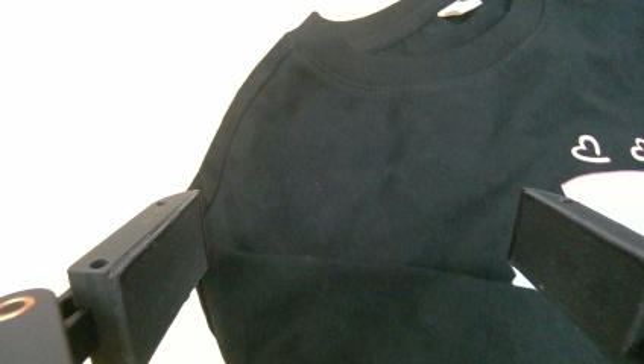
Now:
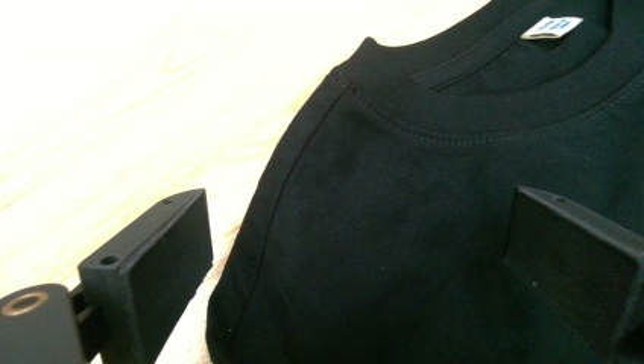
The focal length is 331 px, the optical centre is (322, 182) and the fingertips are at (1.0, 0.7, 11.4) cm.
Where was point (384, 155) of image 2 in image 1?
[323, 100]
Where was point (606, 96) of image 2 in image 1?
[498, 58]
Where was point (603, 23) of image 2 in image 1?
[503, 6]
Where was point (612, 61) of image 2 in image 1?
[504, 33]
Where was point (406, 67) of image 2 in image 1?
[344, 36]
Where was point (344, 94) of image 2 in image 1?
[291, 52]
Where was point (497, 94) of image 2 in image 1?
[414, 56]
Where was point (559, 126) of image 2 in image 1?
[460, 80]
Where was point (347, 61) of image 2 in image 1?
[296, 29]
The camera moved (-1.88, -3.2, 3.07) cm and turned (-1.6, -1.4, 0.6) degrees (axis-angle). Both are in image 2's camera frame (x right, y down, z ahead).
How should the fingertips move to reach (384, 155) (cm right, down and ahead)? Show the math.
In image 1: (323, 100)
Lens distortion: small
Without the rotation = (323, 100) rotated by (1.6, 1.4, -0.6) degrees = (330, 90)
Disparity in y = 90 - 155 = -65 px
Pixels from centre = 90 - 182 = -92 px
Depth = (focal length * move down - pixels from centre * move ahead) / disparity = (331 * (-3.2) - (-92) * 3.07) / (-65) = (-1059.2 - (-282.44)) / (-65) = -776.76 / (-65) = 12.0 cm
Right of the camera = (x - centre x) * depth / focal length = (384 - 322) * 12.0 / 331 = 2.2 cm
Down from the camera = (y - centre y) * depth / focal length = (155 - 182) * 12.0 / 331 = -1.0 cm
From the fingertips = (right, down, depth) - fingertips = (2.2, -1.0, 12.0) - (1.0, 0.7, 11.4) = (1.2, -1.7, 0.6) cm
Is that point where the fingertips would close? maybe
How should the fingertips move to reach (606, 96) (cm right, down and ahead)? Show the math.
In image 1: (498, 58)
Lens distortion: small
Without the rotation = (498, 58) rotated by (1.6, 1.4, -0.6) degrees = (509, 44)
Disparity in x = 509 - 606 = -97 px
Pixels from centre = 509 - 322 = 187 px
Depth = (focal length * move right - pixels from centre * move ahead) / disparity = (331 * (-1.88) - 187 * 3.07) / (-97) = (-622.28 - 574.09) / (-97) = -1196.37 / (-97) = 12.3 cm
Right of the camera ≈ 10.7 cm
Down from the camera ≈ -3.3 cm
From the fingertips = (right, down, depth) - fingertips = (10.7, -3.3, 12.3) - (1.0, 0.7, 11.4) = (9.7, -4.0, 0.9) cm
Is that point where the fingertips would close? no
